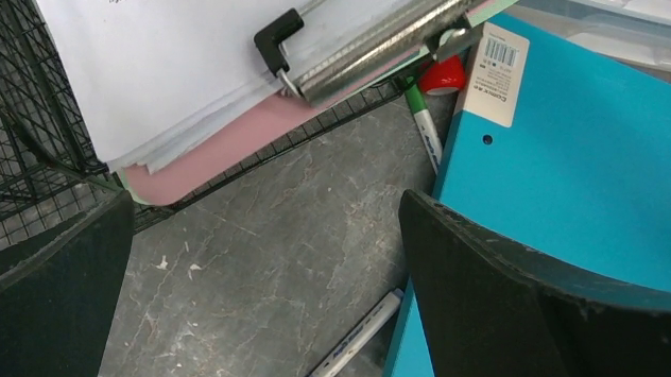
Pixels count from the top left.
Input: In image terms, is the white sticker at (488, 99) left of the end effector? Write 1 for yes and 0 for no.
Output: 0
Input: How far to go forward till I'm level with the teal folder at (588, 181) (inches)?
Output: 4.9 inches.
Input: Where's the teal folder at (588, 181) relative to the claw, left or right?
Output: Right.
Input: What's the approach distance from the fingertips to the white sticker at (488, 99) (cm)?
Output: 17.5 centimetres.
